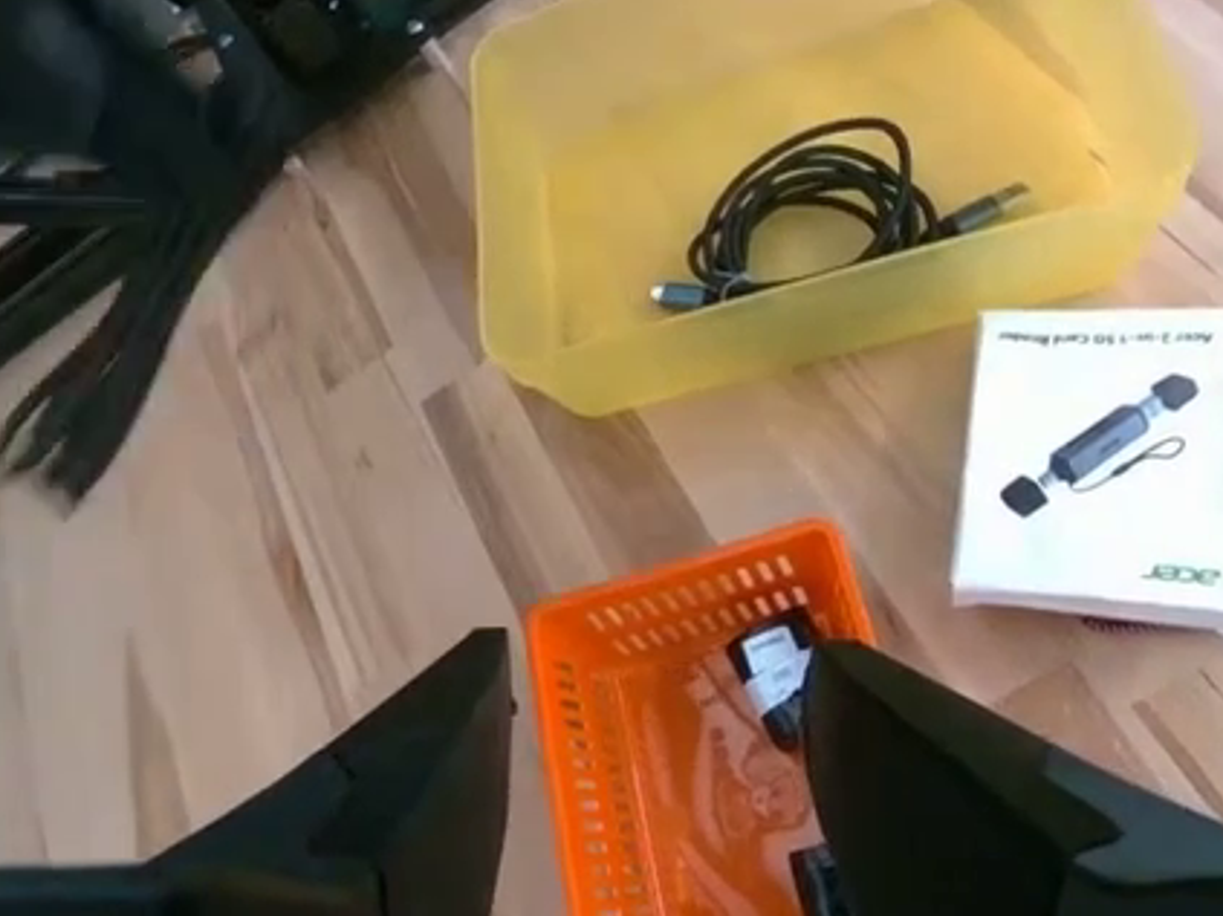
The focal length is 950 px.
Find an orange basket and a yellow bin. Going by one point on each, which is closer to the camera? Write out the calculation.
Orange basket: pixel (680, 798), depth ~ 33.7 cm
Yellow bin: pixel (654, 79), depth ~ 45.2 cm
Compare the depths: 33.7 < 45.2
Closer: orange basket
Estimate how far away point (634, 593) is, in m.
0.330
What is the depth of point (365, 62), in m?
0.534
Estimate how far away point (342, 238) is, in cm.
51.8
